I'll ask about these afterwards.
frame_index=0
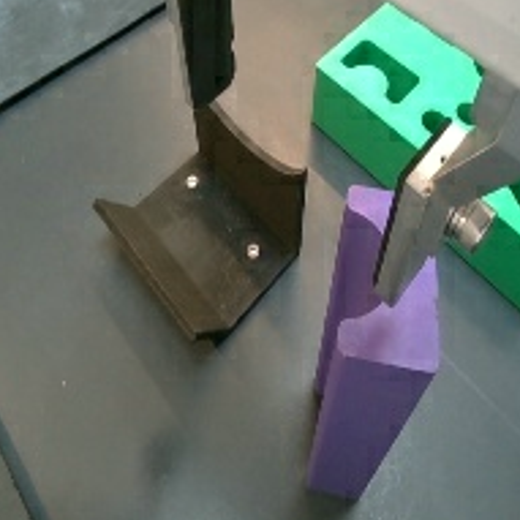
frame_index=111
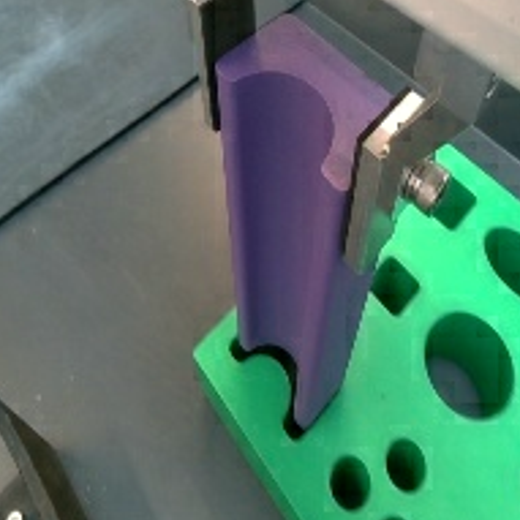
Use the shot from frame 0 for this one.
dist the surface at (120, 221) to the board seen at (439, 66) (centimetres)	28.5
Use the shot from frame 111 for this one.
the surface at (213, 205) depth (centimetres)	37.5
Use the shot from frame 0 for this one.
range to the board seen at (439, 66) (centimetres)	36.3
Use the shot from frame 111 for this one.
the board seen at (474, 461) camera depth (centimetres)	22.7
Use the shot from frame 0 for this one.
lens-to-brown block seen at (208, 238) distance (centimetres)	34.2
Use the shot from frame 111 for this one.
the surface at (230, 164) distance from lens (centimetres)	16.0
